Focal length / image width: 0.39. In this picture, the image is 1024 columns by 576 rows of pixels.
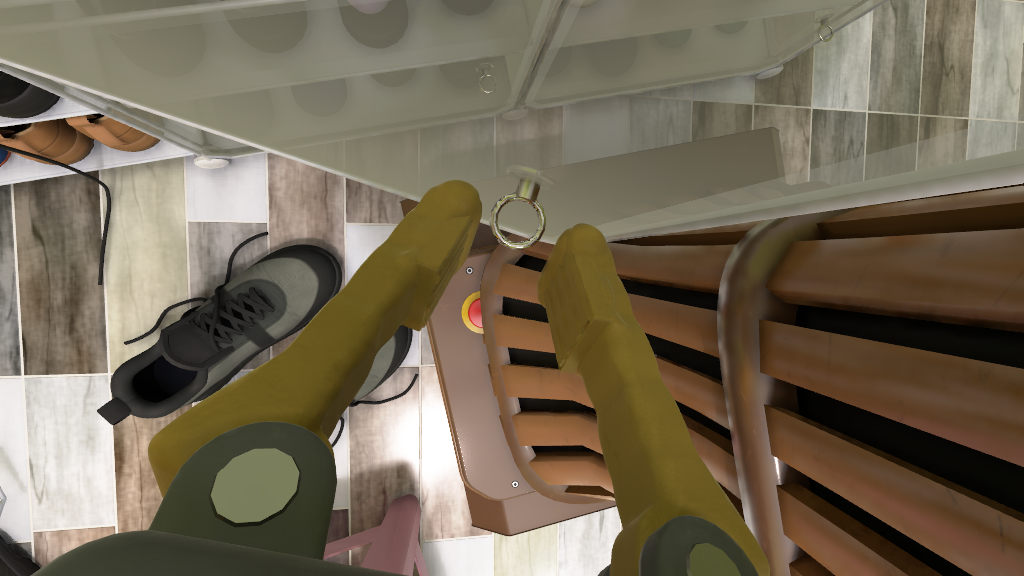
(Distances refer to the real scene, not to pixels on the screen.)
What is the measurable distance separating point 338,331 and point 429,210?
0.05 metres

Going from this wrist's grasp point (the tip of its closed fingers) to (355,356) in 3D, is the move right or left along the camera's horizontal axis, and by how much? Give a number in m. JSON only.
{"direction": "left", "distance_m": 0.027}

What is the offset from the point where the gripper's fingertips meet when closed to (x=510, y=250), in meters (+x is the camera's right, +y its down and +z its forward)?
(-0.002, -0.026, 0.319)

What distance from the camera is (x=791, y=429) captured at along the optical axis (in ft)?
0.56

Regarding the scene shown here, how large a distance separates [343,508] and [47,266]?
530mm

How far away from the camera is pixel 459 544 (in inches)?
26.83

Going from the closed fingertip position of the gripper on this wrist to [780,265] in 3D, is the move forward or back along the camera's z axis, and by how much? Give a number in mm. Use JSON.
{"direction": "forward", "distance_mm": 44}

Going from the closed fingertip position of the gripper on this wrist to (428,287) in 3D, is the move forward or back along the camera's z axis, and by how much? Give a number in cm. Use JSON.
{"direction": "back", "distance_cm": 3.6}

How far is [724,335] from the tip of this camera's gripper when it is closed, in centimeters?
12.0

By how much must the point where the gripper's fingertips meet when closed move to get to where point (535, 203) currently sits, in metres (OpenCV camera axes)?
(0.009, -0.018, 0.026)

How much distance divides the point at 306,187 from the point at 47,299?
14.73 inches

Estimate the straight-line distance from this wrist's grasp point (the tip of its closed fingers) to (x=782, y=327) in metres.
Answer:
0.12

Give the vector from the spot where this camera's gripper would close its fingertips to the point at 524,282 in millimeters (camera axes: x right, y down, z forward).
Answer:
(13, 9, 293)

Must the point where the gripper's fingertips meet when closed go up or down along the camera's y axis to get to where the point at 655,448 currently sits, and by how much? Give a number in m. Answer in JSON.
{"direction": "down", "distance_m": 0.045}

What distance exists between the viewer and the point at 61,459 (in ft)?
1.94

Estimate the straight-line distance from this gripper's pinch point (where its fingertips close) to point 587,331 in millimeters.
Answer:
43

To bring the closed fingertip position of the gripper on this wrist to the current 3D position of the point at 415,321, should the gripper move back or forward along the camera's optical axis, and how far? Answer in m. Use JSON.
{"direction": "back", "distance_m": 0.029}

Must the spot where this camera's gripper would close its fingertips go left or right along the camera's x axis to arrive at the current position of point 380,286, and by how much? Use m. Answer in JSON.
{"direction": "left", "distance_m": 0.027}

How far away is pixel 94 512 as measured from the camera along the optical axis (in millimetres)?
602

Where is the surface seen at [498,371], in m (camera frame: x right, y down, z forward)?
(-0.015, 0.091, 0.460)
